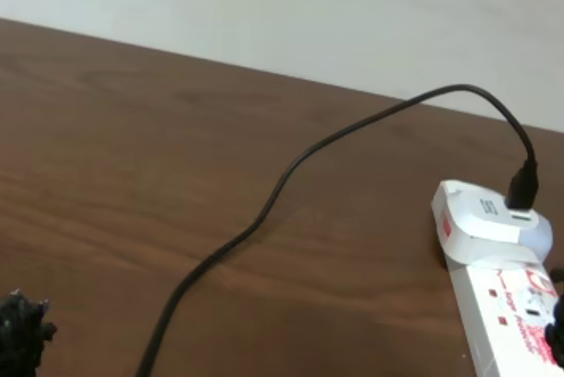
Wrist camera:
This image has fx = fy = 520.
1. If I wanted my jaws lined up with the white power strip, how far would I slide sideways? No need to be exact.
133 mm right
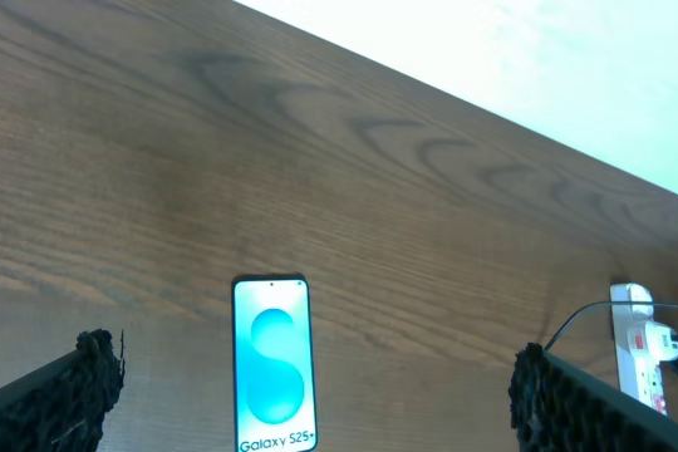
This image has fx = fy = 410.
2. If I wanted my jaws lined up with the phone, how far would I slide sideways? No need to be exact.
41 mm left
